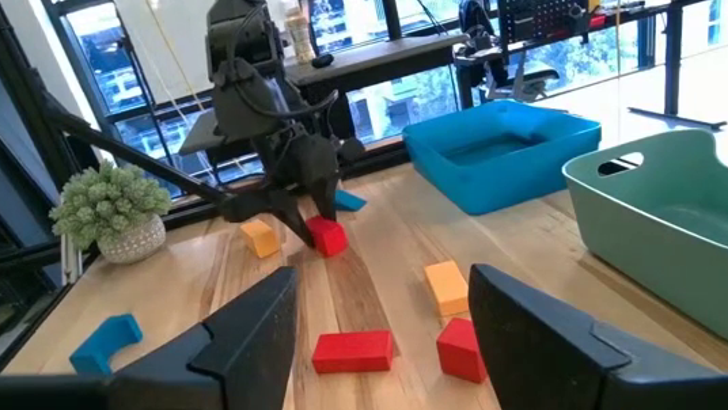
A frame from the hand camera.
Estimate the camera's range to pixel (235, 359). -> Its depth is about 6.3 cm.
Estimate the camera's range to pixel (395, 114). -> Its depth is about 308.6 cm.
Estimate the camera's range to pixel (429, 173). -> Its depth is about 64.0 cm.
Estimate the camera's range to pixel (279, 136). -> Its depth is about 48.6 cm.
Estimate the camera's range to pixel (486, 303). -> Its depth is about 9.5 cm.
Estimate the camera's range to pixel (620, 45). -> Its depth is about 339.2 cm.
